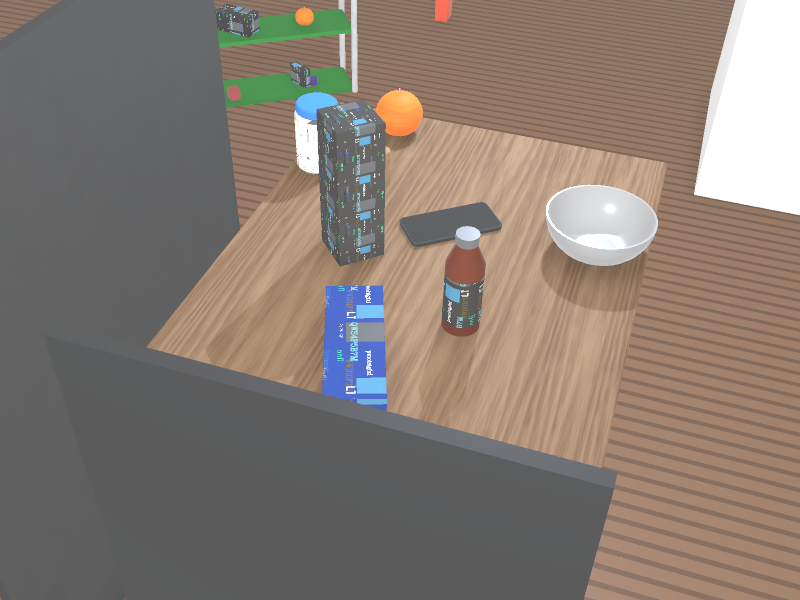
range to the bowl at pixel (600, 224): 1.38 m
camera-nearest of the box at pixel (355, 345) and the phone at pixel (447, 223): The box
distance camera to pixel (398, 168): 1.50 m
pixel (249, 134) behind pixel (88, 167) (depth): 1.80 m
